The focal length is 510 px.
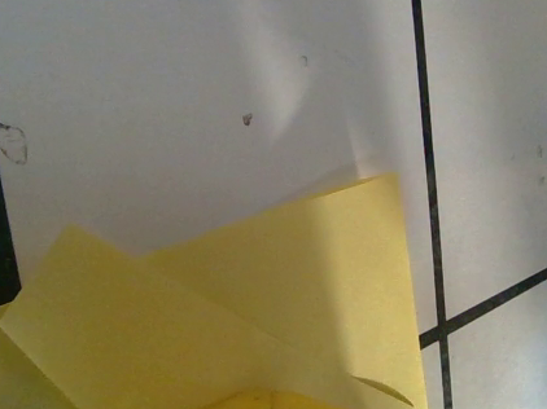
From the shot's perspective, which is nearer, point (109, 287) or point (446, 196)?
point (109, 287)

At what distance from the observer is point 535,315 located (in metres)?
0.169

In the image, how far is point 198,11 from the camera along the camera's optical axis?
87 millimetres

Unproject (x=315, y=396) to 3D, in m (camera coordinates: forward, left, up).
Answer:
(0.101, -0.008, -0.038)

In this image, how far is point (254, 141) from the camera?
9.4 centimetres

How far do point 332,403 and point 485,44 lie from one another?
4.21 inches

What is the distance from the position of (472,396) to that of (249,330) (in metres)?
0.086

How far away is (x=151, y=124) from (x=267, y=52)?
28 mm

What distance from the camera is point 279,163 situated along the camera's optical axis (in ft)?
0.321

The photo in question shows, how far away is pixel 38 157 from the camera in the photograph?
0.070 m

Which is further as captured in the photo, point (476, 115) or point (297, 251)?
point (476, 115)

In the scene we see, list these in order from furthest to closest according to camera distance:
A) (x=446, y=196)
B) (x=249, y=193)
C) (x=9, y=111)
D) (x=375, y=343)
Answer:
(x=446, y=196), (x=375, y=343), (x=249, y=193), (x=9, y=111)

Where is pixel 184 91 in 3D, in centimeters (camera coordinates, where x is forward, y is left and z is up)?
(8.5, 1.5, 1.9)

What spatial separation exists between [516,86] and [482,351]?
3.17 inches

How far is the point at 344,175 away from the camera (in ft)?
0.358

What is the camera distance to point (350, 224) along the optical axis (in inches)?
4.32

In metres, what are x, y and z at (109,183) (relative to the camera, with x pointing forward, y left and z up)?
(0.076, 0.025, 0.003)

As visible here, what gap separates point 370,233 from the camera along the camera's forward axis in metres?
0.114

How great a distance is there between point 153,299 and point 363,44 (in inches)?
2.82

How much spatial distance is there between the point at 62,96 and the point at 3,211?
0.059 ft

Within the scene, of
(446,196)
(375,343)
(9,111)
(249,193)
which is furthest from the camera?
(446,196)

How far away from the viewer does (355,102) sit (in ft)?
0.366

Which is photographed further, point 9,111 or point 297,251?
point 297,251
